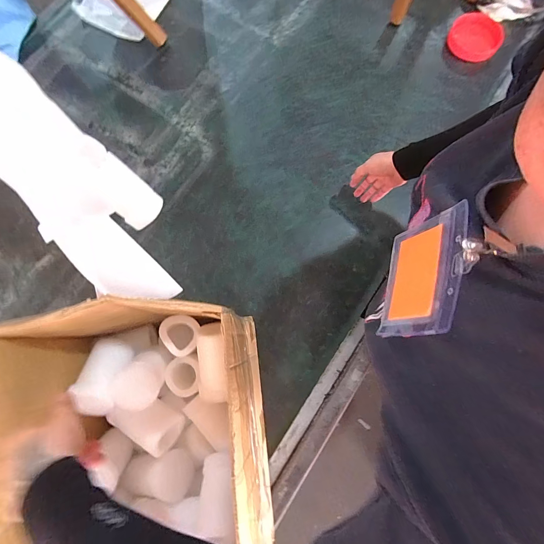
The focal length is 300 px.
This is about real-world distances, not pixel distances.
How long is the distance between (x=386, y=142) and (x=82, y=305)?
76.8cm

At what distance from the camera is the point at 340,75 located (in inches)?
32.40

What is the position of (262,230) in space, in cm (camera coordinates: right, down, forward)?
(-2.4, -10.2, 73.7)

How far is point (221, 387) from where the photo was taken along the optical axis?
436mm

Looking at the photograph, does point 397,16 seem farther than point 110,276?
Yes

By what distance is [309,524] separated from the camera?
1126 millimetres

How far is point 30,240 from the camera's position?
2.375 feet

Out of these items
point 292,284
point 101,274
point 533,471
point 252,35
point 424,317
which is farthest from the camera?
point 252,35

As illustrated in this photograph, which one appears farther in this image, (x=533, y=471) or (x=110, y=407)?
(x=110, y=407)

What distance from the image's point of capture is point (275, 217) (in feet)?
2.437

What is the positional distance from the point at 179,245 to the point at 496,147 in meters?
0.645

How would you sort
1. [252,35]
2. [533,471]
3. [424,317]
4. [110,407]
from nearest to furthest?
[533,471], [424,317], [110,407], [252,35]

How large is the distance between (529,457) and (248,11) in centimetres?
113.3

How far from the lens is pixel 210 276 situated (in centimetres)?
70.9

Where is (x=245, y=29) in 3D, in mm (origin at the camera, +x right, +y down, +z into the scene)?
(-75, -699, 864)

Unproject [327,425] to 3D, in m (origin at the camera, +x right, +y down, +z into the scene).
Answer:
(0.118, 0.328, 0.630)

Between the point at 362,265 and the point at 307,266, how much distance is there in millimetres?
132

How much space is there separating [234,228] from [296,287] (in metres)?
0.213

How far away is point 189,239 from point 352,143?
0.486 m

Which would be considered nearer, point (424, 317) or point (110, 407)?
point (424, 317)

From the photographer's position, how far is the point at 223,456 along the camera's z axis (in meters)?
0.453

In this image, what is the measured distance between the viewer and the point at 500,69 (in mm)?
788

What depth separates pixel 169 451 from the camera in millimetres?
476
